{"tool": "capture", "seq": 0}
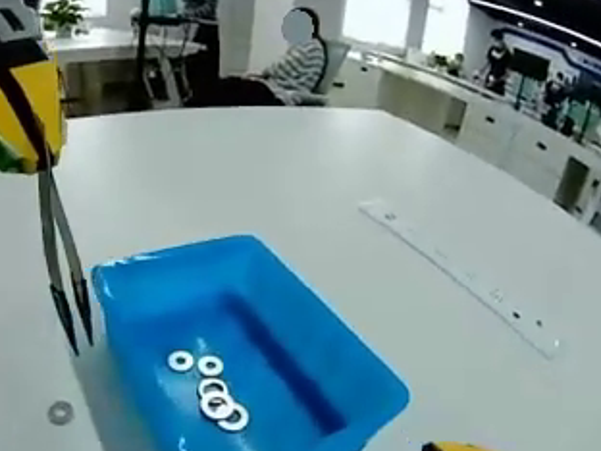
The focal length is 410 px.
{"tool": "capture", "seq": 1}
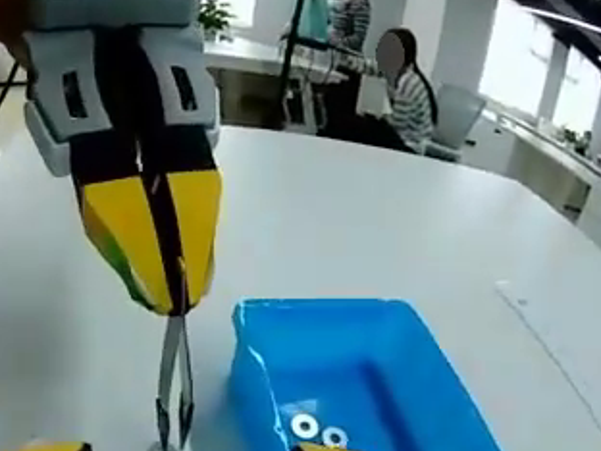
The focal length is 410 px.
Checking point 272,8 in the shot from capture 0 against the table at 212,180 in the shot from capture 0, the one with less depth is the table at 212,180 in the shot from capture 0.
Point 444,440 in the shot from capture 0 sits 0.23 meters from the camera.
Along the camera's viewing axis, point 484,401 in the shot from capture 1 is 0.27 meters out.
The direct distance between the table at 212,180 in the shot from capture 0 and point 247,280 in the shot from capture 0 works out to 0.23 meters.
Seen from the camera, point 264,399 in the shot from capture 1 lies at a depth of 0.17 meters.
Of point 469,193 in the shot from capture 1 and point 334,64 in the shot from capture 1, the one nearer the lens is point 469,193 in the shot from capture 1.
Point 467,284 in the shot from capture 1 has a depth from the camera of 0.43 meters.
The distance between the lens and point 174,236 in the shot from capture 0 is 0.37 meters.
